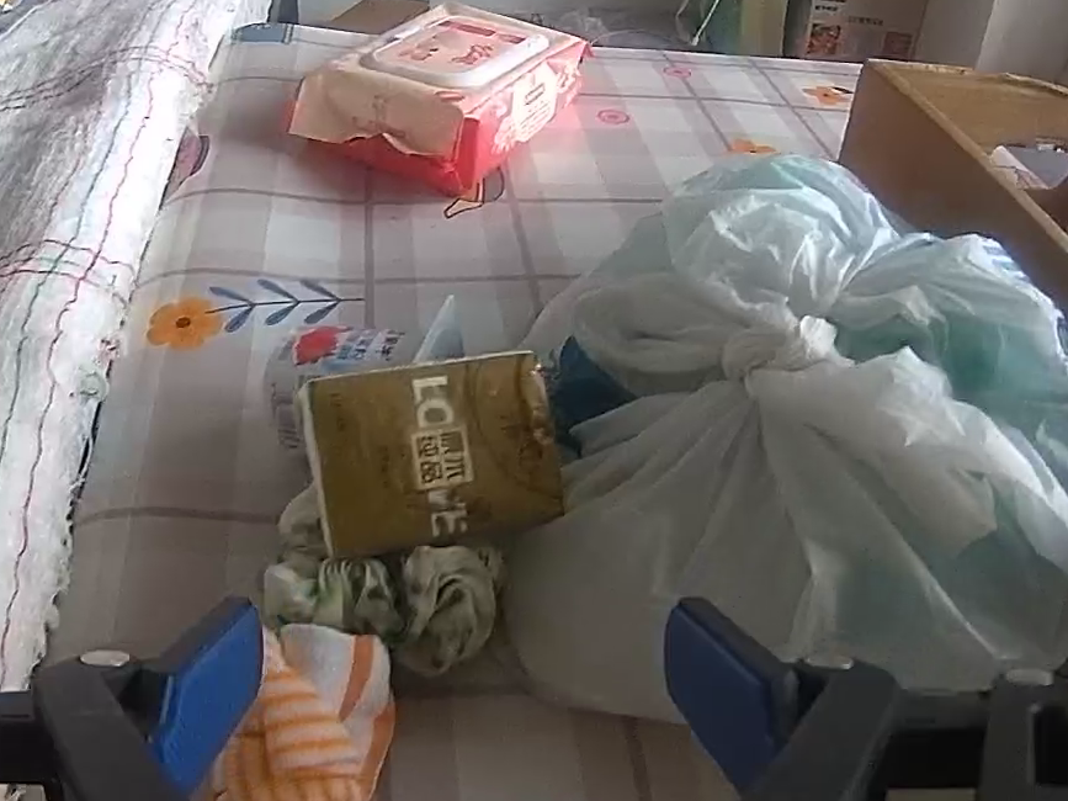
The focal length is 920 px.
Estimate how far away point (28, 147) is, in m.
0.438
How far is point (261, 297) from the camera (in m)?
0.421
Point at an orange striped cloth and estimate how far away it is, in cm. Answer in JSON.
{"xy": [314, 749], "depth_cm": 22.0}
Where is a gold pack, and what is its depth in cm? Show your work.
Location: (437, 452)
Edge pixels: (311, 472), (554, 434)
Size in the image = √((554 − 311)² + (472 − 434)²) = 246 px
Actual size ≈ 7.4 cm
Distance from the camera = focal length × actual size ÷ size in the image = 920 × 7.4 ÷ 246 = 27.7 cm
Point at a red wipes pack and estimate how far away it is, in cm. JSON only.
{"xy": [455, 85], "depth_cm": 48.7}
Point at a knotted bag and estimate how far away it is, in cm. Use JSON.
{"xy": [801, 423], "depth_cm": 24.6}
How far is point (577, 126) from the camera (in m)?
0.568
